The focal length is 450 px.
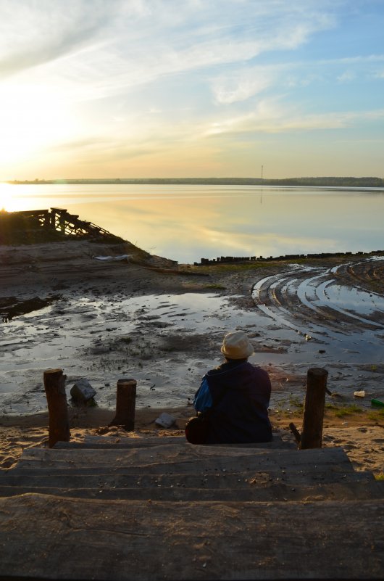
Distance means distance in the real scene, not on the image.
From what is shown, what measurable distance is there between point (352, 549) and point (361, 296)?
1926 cm

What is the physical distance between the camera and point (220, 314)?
60.0ft

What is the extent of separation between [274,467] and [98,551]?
1.92m

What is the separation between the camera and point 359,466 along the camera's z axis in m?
6.38

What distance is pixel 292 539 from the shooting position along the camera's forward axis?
2590mm

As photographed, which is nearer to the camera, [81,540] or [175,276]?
[81,540]

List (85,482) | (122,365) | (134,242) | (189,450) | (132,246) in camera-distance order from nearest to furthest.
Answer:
(85,482) → (189,450) → (122,365) → (132,246) → (134,242)

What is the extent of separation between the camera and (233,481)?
12.1 feet

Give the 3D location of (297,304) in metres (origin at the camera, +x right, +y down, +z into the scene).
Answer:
(4.52, 0.59, 19.38)

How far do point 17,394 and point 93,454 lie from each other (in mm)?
7176

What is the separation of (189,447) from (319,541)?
227cm

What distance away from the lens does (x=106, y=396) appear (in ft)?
35.5

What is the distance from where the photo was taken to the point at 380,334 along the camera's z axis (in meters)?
15.4

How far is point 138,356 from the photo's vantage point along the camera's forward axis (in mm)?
13516

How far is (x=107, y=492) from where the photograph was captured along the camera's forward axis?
348 cm

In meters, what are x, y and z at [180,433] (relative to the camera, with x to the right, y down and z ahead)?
(-0.21, 2.65, 8.37)

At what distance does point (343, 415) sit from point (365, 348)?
4.97 m

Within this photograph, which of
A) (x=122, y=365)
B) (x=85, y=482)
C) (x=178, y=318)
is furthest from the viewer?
(x=178, y=318)

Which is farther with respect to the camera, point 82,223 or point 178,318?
point 82,223

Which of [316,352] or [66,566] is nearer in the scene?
[66,566]

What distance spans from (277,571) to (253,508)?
0.54 metres

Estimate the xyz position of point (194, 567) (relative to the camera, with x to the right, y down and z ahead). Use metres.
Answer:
(0.01, 1.49, 2.43)

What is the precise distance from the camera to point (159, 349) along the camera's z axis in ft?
46.5
